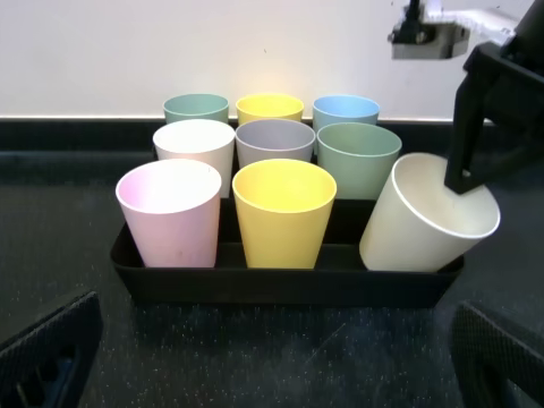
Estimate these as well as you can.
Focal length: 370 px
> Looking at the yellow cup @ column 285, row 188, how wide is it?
6.3 centimeters
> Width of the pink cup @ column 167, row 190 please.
6.5 centimeters
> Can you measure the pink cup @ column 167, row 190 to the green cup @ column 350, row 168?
15.5 centimeters
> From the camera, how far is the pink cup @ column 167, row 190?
28.7 centimeters
